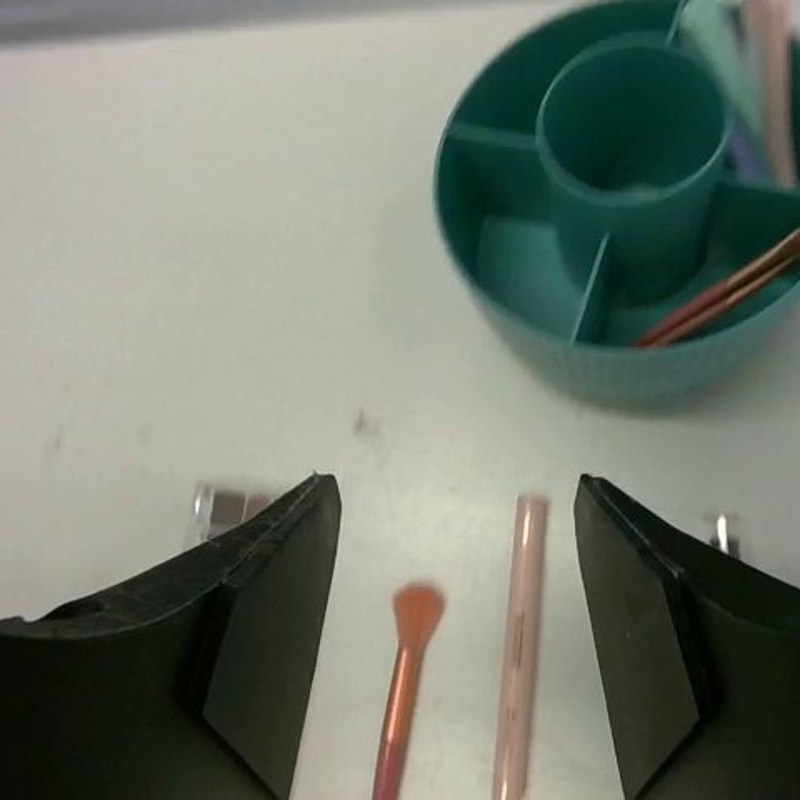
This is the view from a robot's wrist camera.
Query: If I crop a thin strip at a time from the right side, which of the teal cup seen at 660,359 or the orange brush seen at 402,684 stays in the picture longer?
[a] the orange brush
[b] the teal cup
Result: a
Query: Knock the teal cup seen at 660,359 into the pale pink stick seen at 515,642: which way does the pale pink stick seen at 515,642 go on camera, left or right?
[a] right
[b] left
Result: b
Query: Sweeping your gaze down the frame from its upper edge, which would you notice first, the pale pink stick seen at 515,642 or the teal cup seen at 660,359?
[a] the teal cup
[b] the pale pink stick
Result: a
